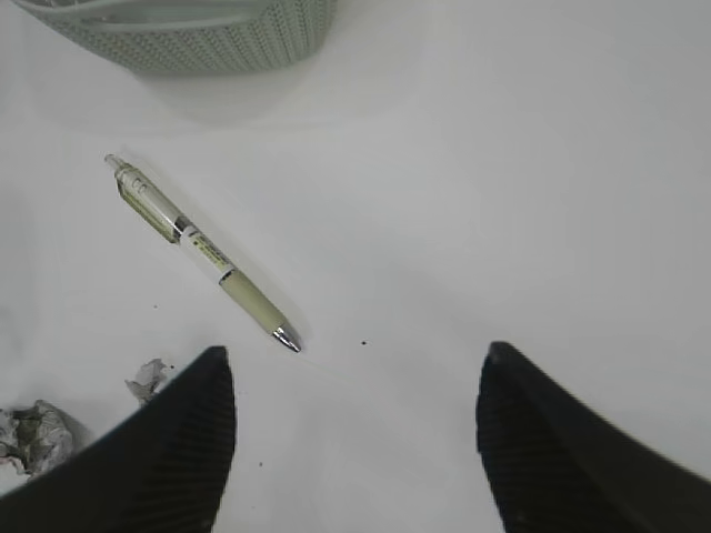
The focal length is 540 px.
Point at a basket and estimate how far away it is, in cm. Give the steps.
Position in the image: (147, 36)
Endpoints: (67, 37), (324, 37)
Span in the image = 324 - 67 = 257 px
Real span: about 12.1 cm
Distance from the camera = focal length * real span / span in the image = 540 * 12.1 / 257 = 25.4 cm
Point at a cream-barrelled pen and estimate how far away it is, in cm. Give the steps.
Position in the image: (141, 194)
Endpoints: (106, 158), (299, 351)
Span in the image = sqrt((299 - 106)^2 + (351 - 158)^2) = 273 px
Real span: about 15.0 cm
Distance from the camera = focal length * real span / span in the image = 540 * 15.0 / 273 = 29.7 cm
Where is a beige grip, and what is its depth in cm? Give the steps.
Position in the image: (238, 285)
Endpoints: (227, 276), (278, 326)
Span in the image = sqrt((278 - 227)^2 + (326 - 276)^2) = 71 px
Real span: about 3.7 cm
Distance from the camera = focal length * real span / span in the image = 540 * 3.7 / 71 = 28.1 cm
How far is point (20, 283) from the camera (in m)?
0.296
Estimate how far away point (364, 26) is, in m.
0.308
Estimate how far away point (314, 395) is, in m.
0.283
